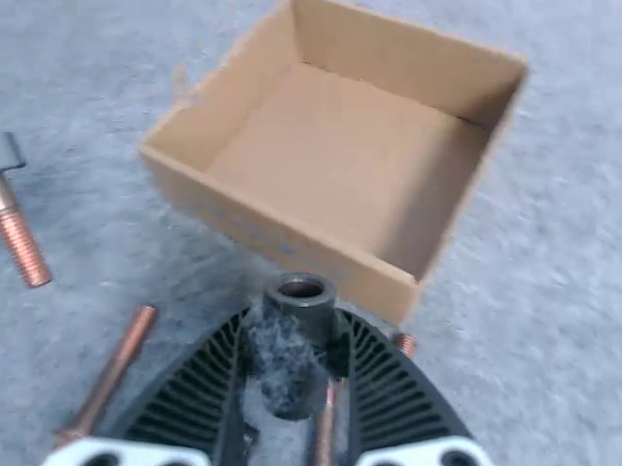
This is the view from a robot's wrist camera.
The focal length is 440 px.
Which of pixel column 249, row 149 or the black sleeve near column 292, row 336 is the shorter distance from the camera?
The black sleeve near column 292, row 336 sits closer.
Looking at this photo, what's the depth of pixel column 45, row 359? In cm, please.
Roughly 22.2 cm from the viewpoint.
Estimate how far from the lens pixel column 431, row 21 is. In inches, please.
13.3 in.
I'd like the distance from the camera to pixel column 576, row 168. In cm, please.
It's 26.3 cm away.
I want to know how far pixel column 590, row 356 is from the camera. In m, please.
Close to 0.208 m.
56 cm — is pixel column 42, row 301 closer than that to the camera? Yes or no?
Yes
